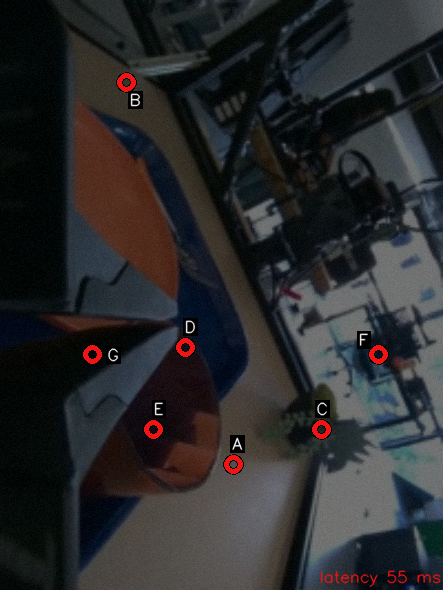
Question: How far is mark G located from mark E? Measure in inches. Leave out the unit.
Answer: 8.0

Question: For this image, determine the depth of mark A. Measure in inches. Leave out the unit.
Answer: 19.6

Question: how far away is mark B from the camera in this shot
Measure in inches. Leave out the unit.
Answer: 26.1

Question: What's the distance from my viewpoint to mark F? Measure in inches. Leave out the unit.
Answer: 176.8

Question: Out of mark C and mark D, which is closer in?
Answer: mark D

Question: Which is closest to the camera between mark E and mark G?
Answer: mark G

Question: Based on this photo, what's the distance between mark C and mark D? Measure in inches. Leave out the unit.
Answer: 18.0

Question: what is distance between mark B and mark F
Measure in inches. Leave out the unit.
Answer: 173.3

